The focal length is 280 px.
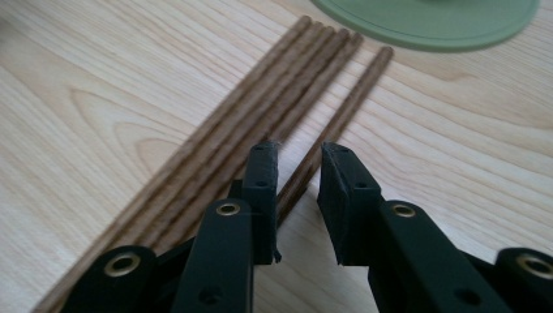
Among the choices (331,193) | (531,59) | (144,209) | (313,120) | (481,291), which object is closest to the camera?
(481,291)

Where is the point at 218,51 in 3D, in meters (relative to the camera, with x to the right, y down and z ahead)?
(-0.030, -0.055, 0.149)

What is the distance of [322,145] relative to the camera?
0.095 metres

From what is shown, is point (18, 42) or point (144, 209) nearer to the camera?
point (144, 209)

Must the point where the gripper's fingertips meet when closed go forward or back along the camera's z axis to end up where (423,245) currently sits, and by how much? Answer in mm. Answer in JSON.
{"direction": "back", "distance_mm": 53}

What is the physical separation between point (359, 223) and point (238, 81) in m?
0.094

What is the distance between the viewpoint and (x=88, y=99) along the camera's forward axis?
0.132 metres

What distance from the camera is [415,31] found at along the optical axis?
0.157 m

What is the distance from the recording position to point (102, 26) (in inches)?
6.07

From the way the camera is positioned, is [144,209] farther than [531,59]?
No

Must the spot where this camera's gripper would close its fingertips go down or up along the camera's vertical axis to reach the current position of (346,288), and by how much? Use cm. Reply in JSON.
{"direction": "down", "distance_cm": 4.1}

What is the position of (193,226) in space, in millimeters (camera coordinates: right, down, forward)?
(-31, 26, 105)

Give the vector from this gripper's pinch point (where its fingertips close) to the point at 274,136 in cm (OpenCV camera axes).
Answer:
(-0.9, -1.5, 1.0)

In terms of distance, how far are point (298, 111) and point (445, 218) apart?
2.97 inches

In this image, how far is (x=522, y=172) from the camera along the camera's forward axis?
0.124 metres

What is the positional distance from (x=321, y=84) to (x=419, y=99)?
0.164 feet

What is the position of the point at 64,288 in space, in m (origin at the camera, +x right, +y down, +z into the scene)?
(-0.072, 0.045, 0.096)

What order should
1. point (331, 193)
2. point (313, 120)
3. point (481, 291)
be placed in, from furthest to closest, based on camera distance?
point (313, 120)
point (331, 193)
point (481, 291)

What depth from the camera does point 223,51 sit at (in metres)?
0.149

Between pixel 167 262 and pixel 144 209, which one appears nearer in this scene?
pixel 167 262

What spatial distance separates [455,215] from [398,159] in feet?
0.103

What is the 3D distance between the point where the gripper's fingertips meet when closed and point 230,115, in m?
0.041

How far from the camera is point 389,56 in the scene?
0.152 m

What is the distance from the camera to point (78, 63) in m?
0.142

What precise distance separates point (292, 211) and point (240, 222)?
0.049 meters

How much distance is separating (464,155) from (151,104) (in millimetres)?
145

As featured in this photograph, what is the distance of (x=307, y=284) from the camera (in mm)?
100
